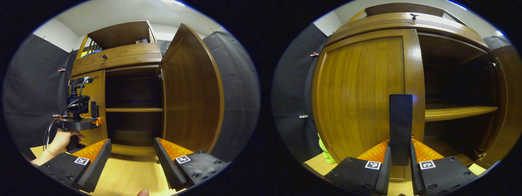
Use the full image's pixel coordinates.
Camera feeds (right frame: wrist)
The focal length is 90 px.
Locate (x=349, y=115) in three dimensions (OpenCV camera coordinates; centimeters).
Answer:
(-9.1, 4.3, 16.9)

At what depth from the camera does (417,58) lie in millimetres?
150

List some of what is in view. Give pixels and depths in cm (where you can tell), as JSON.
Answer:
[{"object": "bright green soft toy", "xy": [329, 158]}, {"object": "tall black rectangular handle", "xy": [400, 128], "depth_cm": 10.9}]

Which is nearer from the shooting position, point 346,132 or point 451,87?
point 346,132

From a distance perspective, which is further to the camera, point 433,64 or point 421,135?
point 433,64

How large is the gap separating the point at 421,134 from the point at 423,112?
0.164ft

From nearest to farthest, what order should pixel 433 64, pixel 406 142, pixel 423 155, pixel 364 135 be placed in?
pixel 423 155
pixel 406 142
pixel 364 135
pixel 433 64

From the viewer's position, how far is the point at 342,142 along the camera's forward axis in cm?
17.5

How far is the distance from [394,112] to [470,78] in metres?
0.403

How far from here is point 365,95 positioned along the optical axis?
16.5 centimetres

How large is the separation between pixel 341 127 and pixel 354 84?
118 mm

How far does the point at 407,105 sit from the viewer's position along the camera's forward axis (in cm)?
10.8

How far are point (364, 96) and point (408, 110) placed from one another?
0.096 m

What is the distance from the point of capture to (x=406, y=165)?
0.109 m

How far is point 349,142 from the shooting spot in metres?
0.173

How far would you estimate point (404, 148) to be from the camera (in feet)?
0.355

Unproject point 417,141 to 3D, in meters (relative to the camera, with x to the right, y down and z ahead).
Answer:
(0.040, 0.079, 0.117)

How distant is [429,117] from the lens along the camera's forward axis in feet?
0.493
